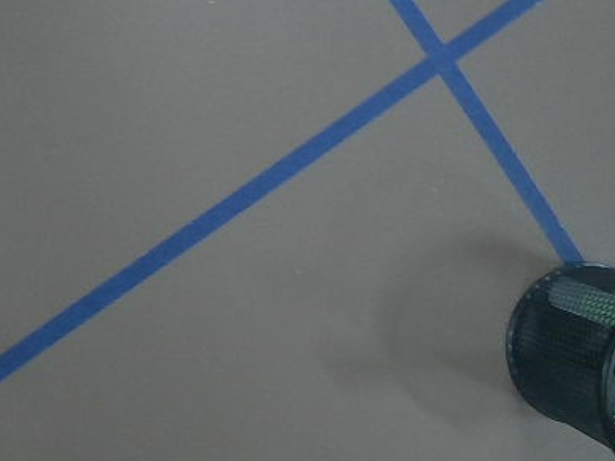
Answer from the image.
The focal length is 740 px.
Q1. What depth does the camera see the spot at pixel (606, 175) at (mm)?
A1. It's 379 mm away.

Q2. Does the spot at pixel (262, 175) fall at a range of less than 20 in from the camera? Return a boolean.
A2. True

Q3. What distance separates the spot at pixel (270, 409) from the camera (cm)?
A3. 35.6 cm from the camera.

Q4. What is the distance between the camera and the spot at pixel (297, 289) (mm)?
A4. It's roughly 357 mm from the lens.

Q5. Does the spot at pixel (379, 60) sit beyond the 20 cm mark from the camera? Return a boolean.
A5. True

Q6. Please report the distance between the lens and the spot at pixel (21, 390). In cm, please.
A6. Roughly 33.9 cm from the viewpoint.

